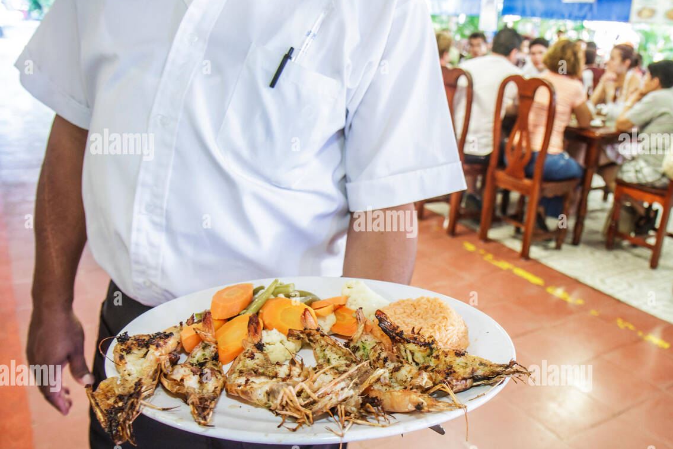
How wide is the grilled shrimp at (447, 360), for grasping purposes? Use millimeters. around 33 millimeters
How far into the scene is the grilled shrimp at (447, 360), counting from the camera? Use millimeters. around 647 millimeters
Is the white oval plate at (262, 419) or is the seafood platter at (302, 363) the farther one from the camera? the seafood platter
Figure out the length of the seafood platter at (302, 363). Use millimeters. around 396 millimeters
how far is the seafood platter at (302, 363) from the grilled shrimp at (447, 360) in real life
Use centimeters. around 14.1 centimeters
